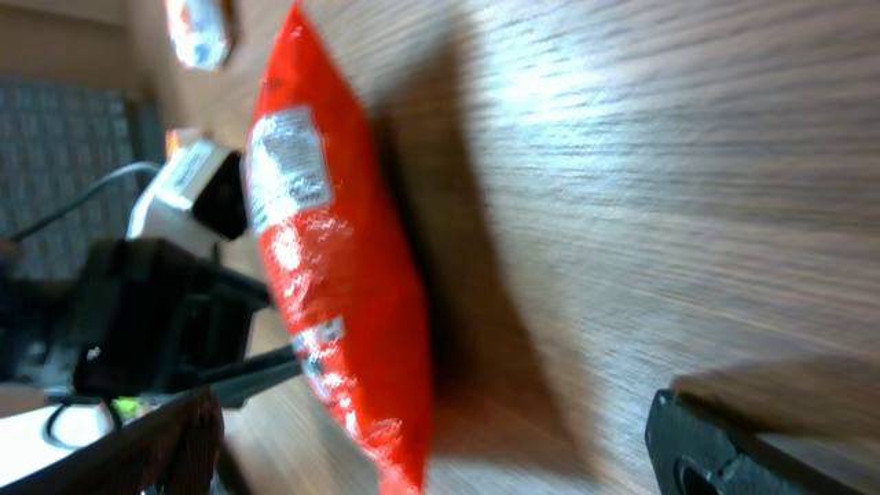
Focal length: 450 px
With the camera at the origin and axes x right, y up, z backward, what are the coordinates of the orange pack in m?
Answer: [-0.031, 0.006, -0.126]
the fingertips are the origin. camera axes are x right, y up, z backward. where is the white printed label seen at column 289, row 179, in m?
Answer: [-0.041, 0.054, -0.032]
